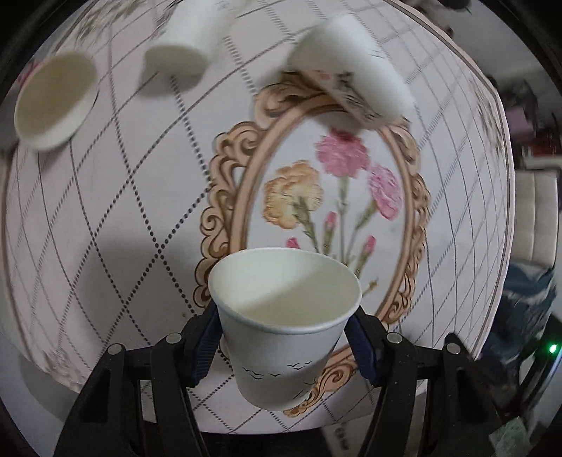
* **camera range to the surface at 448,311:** 22.7 centimetres
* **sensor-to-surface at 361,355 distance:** 7.5 centimetres
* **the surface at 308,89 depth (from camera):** 15.1 centimetres
